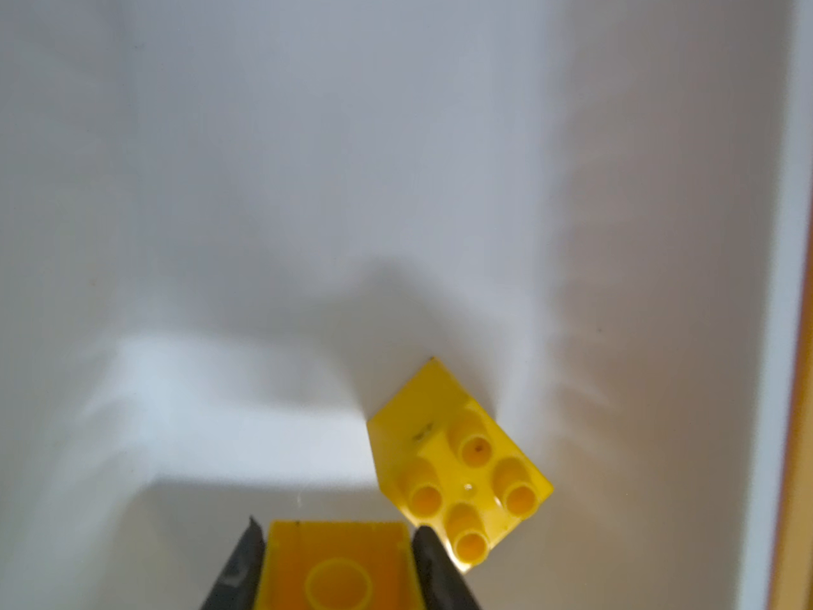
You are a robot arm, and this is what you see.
What move do the gripper fingers need, in their own frame, to reach the white tub at <212, 193>? Answer: Left: 4.0 cm, up: 5.6 cm, forward: 6.9 cm.
